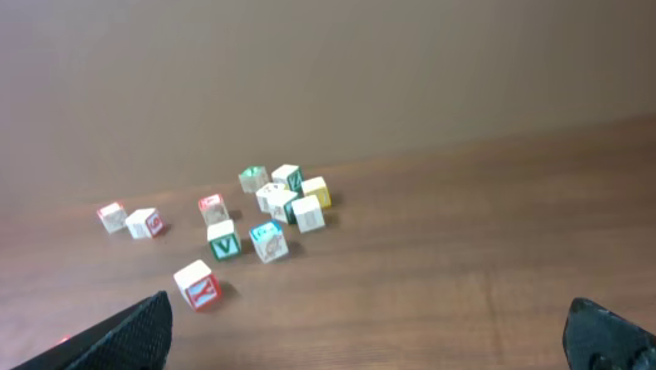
[request] What's the camera's distance to the green-lettered cube located at 223,235?
Options: 0.096 m | 0.270 m | 0.162 m | 0.453 m
[reply] 0.453 m
[request] Relative to my fingertips, how far to the side is the green-lettered cube located at 223,235?
Options: right 0.163 m | left 0.163 m
[reply] left 0.163 m
[request] how far in front of the tool tip is the pale wooden cube located at 306,207, along the approach
Options: 0.681 m | 0.343 m | 0.483 m | 0.959 m
[reply] 0.343 m
[request] left/right distance from the fingertips to the blue-edged cube located at 267,237
Options: right 0.109 m | left 0.109 m
[reply] left 0.109 m
[request] is the gripper right of the pale wooden cube located at 306,207
Options: No | Yes
[reply] Yes
[request] How much further along its pointing direction must the tool tip go to reach the level of the blue-edged cube located at 267,237?
Options: 0.290 m | 0.181 m
[reply] 0.290 m
